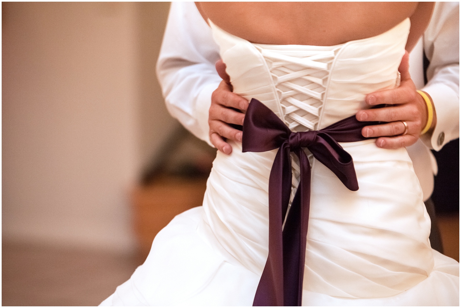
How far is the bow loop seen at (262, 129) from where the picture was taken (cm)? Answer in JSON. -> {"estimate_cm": 78.4}
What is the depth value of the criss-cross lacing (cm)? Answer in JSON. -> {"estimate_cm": 80.8}
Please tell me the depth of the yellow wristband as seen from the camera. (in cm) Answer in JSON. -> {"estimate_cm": 97.6}
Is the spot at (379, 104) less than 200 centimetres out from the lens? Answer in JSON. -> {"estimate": true}
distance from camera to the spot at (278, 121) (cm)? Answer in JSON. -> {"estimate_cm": 80.1}
